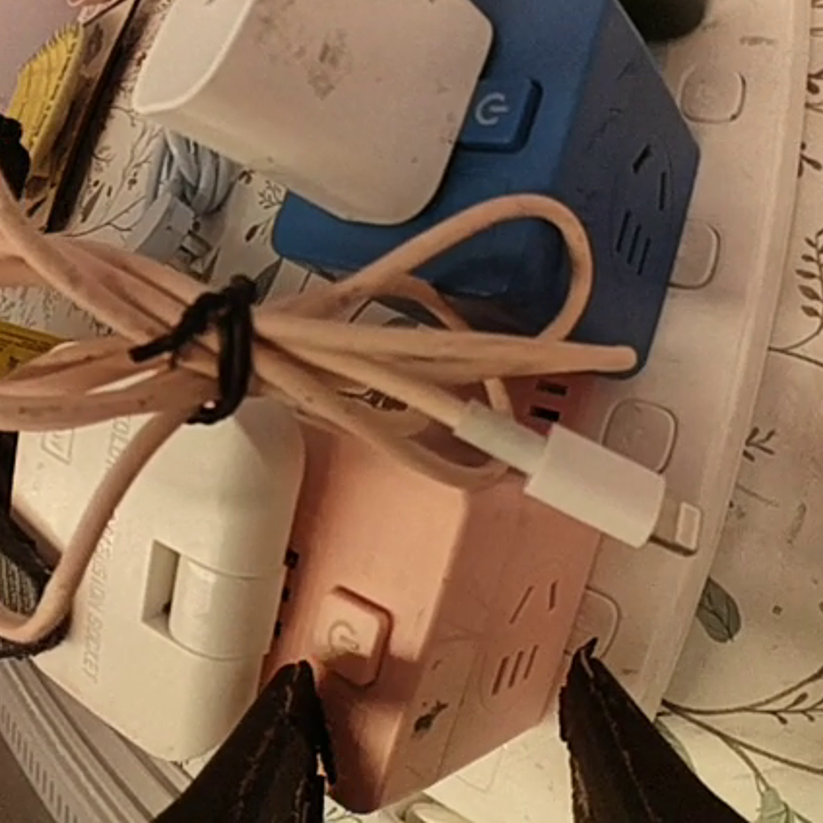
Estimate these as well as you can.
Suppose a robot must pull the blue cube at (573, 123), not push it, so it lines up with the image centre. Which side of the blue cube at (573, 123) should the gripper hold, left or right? Left
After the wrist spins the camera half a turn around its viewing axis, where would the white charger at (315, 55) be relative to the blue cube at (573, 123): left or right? Right
